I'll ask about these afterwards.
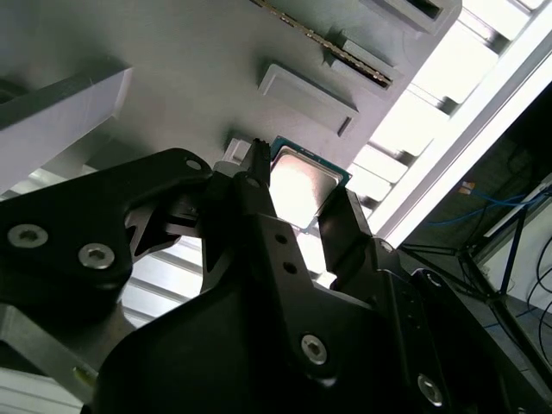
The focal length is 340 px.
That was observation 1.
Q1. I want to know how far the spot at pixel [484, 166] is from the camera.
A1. About 1.159 m.

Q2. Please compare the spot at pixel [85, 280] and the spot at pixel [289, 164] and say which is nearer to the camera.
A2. The spot at pixel [85, 280].

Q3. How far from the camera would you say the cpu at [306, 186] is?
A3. About 0.159 m.

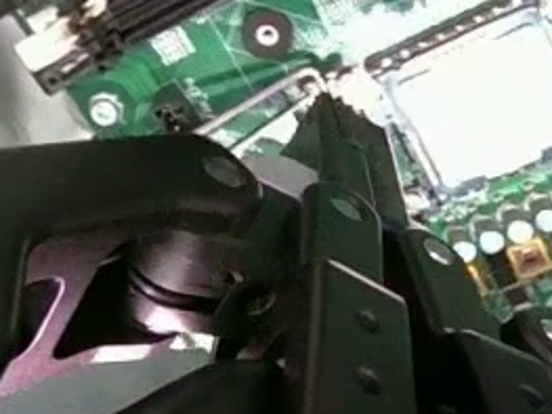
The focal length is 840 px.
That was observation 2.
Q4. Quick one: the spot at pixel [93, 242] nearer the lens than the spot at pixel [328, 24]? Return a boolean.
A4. True

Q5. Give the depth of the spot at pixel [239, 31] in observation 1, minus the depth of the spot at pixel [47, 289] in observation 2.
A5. 0.084 m.

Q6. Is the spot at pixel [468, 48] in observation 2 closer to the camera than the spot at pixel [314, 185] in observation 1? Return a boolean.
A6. False

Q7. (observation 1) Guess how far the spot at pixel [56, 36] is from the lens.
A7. About 0.185 m.

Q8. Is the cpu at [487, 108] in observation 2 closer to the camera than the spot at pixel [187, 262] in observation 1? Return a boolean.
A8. True

